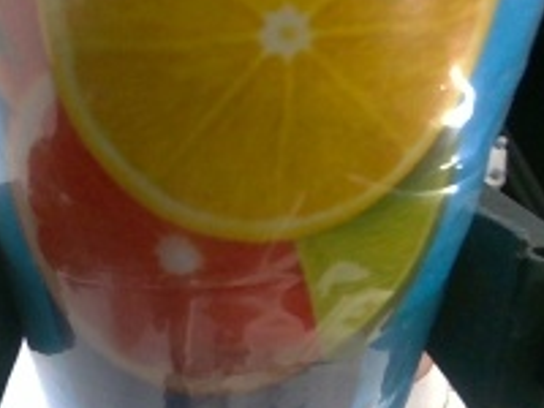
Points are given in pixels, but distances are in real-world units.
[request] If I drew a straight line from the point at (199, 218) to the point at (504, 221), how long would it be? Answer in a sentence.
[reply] The point at (199, 218) and the point at (504, 221) are 4.8 cm apart.
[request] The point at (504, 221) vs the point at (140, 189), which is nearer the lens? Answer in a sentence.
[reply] Depth-wise, of the point at (504, 221) and the point at (140, 189), the nearer is the point at (140, 189).
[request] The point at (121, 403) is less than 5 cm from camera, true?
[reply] No.
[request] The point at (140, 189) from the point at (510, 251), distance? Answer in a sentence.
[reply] Measured in 3D, the distance from the point at (140, 189) to the point at (510, 251) is 5.3 cm.
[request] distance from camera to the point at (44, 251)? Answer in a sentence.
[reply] The photo places the point at (44, 251) at a depth of 7.0 cm.
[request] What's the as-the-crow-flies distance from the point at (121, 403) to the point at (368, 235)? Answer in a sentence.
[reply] Between the point at (121, 403) and the point at (368, 235), the distance is 4.0 cm.
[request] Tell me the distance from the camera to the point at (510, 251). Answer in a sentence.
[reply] In this image, the depth of the point at (510, 251) is roughly 8.6 cm.
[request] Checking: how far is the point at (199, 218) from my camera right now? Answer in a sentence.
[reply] Seen from the camera, the point at (199, 218) lies at a depth of 6.3 cm.
